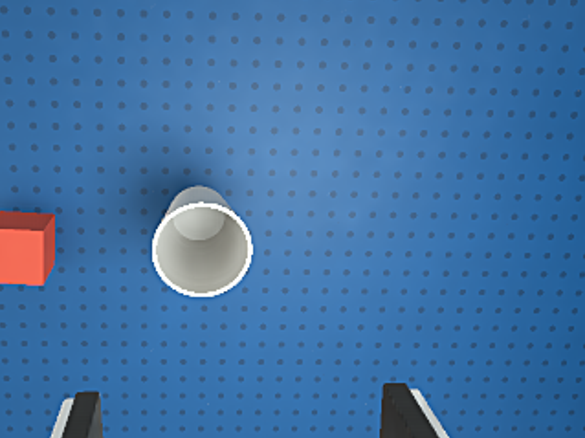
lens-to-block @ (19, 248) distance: 0.47 m
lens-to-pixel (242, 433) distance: 0.62 m
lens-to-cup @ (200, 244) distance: 0.54 m
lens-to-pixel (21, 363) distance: 0.55 m
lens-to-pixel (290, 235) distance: 0.56 m
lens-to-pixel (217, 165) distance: 0.53 m
